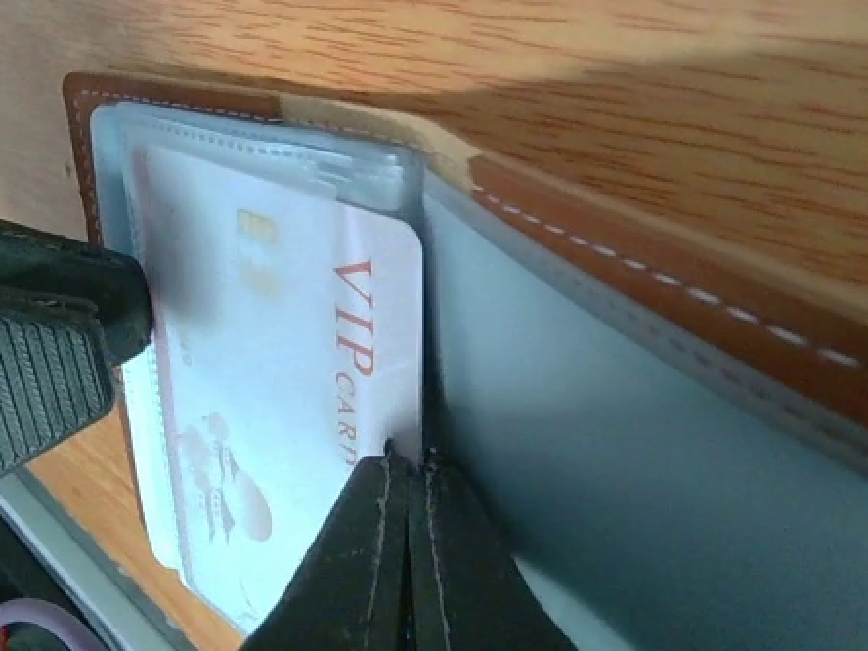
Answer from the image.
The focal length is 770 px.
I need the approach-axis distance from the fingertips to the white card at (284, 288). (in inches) 0.7
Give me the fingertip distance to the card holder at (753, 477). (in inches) 1.6
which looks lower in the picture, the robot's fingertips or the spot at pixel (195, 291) the robot's fingertips
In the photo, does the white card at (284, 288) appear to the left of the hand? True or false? true
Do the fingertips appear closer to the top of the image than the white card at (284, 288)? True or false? false
